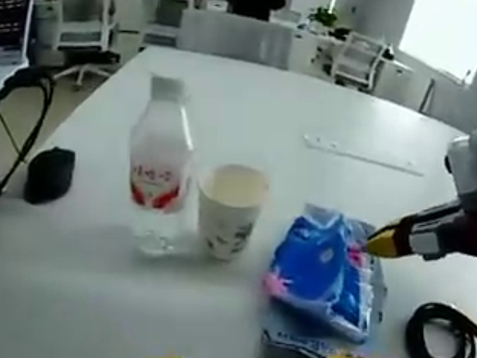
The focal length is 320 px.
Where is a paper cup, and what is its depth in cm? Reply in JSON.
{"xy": [231, 207], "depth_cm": 27.2}
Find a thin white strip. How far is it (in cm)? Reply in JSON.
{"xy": [361, 155], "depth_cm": 63.3}
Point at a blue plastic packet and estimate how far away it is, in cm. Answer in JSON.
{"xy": [326, 276], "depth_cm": 30.1}
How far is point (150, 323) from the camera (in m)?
0.253
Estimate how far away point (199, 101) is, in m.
0.644
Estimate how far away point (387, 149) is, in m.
0.708
